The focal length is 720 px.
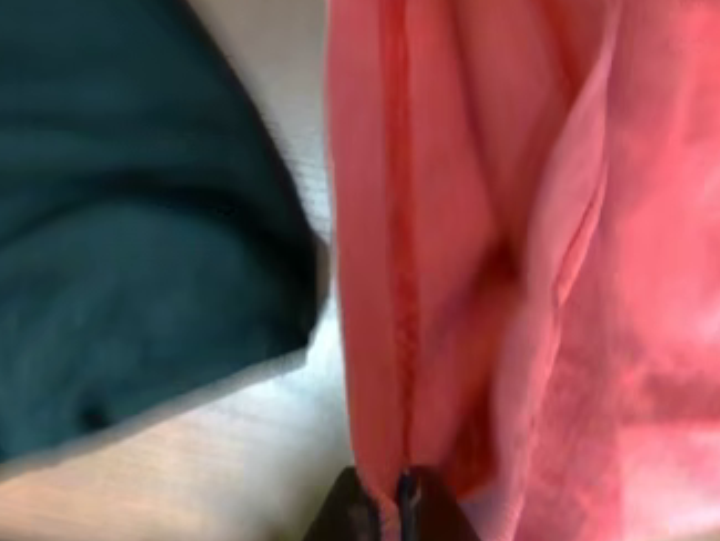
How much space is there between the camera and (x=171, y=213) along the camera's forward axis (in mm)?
337

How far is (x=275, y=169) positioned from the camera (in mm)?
331

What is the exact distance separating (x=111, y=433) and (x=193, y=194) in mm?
148

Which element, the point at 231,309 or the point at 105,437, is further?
the point at 105,437

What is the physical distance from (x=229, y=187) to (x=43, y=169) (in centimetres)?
8.9

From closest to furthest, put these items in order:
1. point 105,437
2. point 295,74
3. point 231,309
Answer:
point 295,74, point 231,309, point 105,437

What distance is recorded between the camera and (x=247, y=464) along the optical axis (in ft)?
1.30

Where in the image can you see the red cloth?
[718, 180]

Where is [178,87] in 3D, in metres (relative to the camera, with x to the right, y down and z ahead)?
(-0.080, -0.081, 0.320)

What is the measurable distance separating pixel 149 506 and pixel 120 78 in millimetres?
239

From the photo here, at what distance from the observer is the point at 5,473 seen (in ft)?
1.38

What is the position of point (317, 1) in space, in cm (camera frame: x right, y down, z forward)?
(-1.8, -11.4, 30.2)

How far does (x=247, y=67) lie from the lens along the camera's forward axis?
0.32 m

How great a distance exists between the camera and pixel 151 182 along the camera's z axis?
0.34 m

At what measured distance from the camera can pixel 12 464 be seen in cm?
41.5

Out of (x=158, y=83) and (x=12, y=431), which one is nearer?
(x=158, y=83)

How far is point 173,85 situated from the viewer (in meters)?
0.32

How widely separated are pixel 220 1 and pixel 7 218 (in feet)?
0.49
